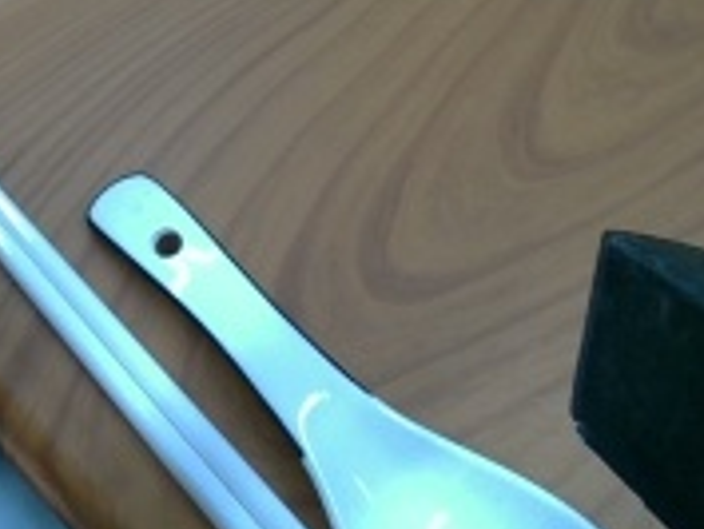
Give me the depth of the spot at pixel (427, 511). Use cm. About 16.7 centimetres.
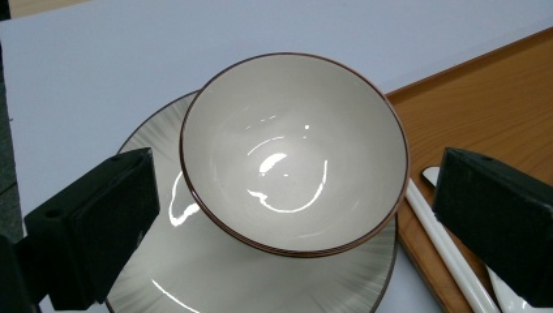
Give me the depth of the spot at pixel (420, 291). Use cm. About 18.3 centimetres.
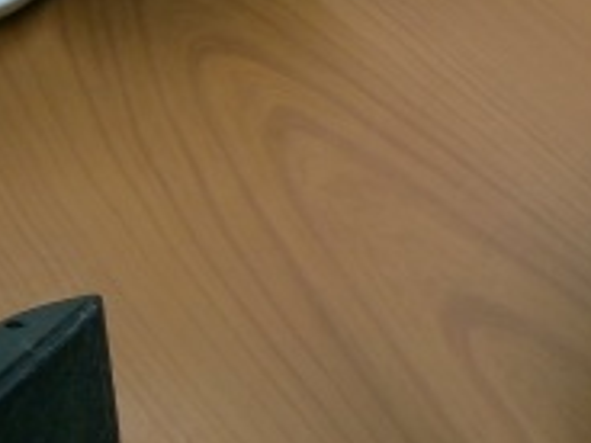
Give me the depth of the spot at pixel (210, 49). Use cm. About 25.7 centimetres.
